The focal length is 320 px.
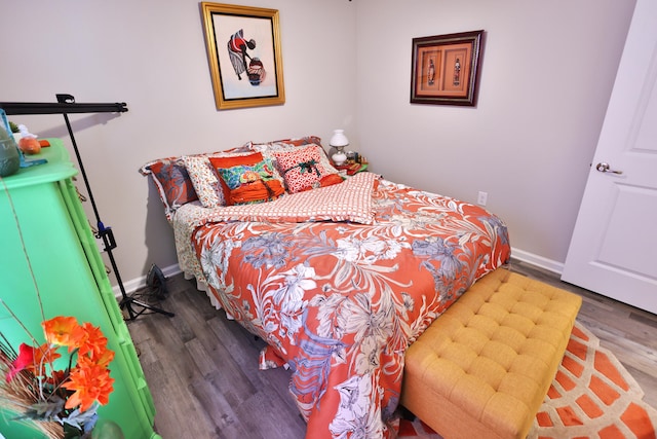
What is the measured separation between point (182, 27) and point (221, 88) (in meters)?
0.47

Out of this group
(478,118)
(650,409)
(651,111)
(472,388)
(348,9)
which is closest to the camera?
(472,388)

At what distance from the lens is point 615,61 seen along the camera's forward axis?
76.9 inches

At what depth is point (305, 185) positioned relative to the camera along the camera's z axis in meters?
2.51

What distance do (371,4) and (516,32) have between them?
4.66 feet

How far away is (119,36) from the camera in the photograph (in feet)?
6.91

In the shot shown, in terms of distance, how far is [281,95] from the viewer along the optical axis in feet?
9.64

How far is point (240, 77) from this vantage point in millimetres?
2672

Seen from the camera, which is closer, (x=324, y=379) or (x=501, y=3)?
(x=324, y=379)

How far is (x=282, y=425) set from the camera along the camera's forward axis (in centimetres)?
147

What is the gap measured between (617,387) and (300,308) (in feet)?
5.28

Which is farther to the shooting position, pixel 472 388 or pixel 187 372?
pixel 187 372

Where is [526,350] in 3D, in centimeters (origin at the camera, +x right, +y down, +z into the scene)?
(78, 52, 128)

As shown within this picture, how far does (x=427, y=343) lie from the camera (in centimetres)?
133

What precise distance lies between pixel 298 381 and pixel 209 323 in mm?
1108

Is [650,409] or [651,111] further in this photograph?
[651,111]

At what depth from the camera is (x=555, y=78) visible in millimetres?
2203

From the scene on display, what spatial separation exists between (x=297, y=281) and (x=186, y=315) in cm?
126

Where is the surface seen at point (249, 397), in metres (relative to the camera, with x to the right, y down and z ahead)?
(-0.39, 0.88, 1.61)

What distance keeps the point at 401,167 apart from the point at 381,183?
92 centimetres

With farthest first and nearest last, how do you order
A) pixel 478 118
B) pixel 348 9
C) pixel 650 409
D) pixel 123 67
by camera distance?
pixel 348 9 → pixel 478 118 → pixel 123 67 → pixel 650 409

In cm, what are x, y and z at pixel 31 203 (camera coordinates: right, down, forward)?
(-77, -4, 84)

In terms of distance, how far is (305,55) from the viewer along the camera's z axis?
301 centimetres
